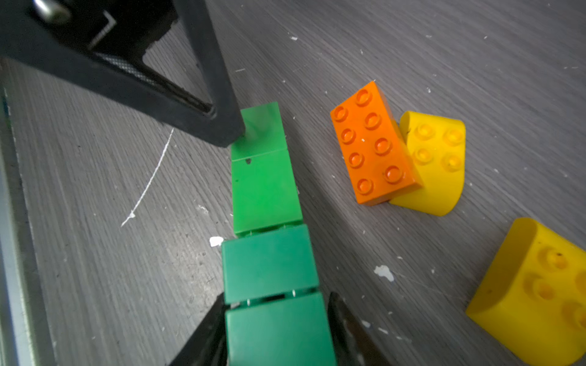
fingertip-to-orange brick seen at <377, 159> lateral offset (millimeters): right 52
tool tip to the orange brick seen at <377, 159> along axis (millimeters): 47
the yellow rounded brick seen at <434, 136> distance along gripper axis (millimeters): 61
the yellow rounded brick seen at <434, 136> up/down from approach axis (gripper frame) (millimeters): up 57
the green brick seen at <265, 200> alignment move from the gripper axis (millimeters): left 9, then up 38
